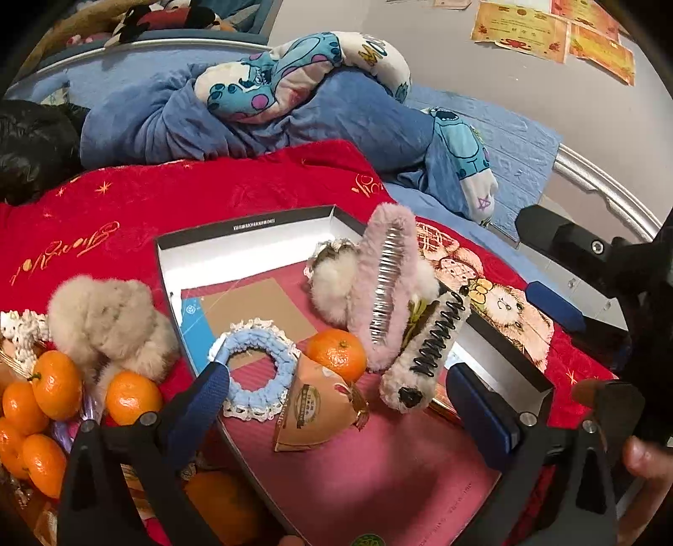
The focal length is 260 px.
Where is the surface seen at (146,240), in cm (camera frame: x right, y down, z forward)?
(-21.9, -5.5, 23.3)

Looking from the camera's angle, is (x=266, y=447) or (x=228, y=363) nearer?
(x=266, y=447)

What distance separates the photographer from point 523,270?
1.401ft

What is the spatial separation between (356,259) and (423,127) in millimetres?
572

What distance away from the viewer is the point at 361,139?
1.645 feet

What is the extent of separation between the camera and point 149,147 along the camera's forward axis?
1.275 feet

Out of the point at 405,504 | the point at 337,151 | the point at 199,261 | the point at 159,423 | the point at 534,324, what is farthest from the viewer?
the point at 337,151

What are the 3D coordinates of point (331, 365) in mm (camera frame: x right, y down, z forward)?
(-3, 44, 143)

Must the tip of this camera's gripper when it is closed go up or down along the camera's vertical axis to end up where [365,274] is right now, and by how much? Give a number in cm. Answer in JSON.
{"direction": "up", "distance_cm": 4.5}

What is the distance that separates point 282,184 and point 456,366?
0.390m

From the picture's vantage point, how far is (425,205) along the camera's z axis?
1.744 ft

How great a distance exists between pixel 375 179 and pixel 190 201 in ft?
1.131

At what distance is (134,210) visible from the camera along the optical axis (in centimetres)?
27.1

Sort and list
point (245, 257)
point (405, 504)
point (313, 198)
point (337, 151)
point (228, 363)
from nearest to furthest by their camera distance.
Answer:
1. point (405, 504)
2. point (228, 363)
3. point (245, 257)
4. point (313, 198)
5. point (337, 151)

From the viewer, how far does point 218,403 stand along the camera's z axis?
0.092 meters

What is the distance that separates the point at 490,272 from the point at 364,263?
251 mm

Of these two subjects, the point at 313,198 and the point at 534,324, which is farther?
the point at 313,198

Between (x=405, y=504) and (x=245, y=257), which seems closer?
(x=405, y=504)

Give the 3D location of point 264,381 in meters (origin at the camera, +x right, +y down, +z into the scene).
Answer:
(-0.046, 0.059, 0.151)

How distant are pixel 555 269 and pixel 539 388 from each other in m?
0.629

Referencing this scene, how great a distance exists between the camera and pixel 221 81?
0.389 meters

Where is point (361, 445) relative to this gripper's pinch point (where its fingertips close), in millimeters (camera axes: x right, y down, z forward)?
(14, 58, 1)

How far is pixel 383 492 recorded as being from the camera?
0.109 m

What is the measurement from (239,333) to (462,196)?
605 mm

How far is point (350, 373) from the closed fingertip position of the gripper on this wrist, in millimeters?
25

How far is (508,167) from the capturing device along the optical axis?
23.86 inches

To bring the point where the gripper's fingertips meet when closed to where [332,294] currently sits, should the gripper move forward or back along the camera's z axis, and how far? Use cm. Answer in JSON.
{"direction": "forward", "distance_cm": 5.6}
